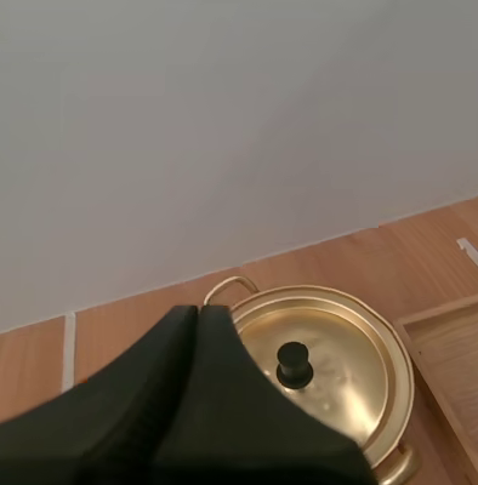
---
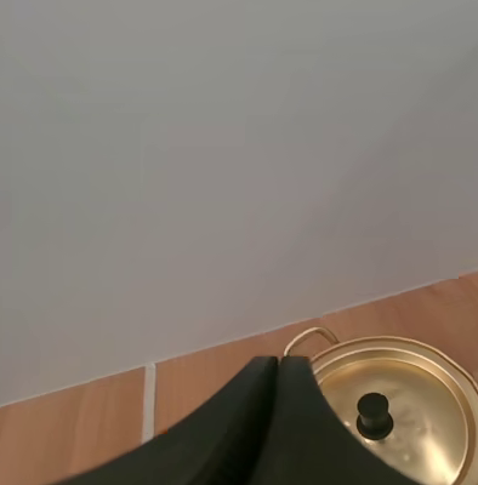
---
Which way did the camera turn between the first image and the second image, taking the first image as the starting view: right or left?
left
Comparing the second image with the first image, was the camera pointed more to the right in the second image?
no
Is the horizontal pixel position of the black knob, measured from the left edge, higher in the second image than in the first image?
yes
